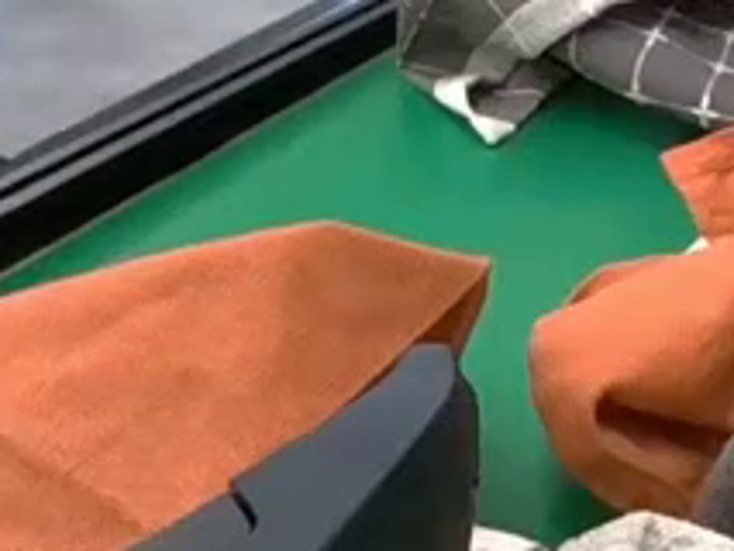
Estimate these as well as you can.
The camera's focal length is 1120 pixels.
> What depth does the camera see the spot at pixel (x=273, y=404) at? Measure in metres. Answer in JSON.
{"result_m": 0.21}
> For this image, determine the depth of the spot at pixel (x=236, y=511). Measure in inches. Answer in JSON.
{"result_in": 3}
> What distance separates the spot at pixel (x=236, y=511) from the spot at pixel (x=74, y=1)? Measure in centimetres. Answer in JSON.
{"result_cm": 331}
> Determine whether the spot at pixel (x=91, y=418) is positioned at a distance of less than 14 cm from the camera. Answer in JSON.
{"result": false}
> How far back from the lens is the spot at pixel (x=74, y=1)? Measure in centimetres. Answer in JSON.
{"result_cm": 321}
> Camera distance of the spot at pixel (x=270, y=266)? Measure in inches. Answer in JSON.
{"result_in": 9}
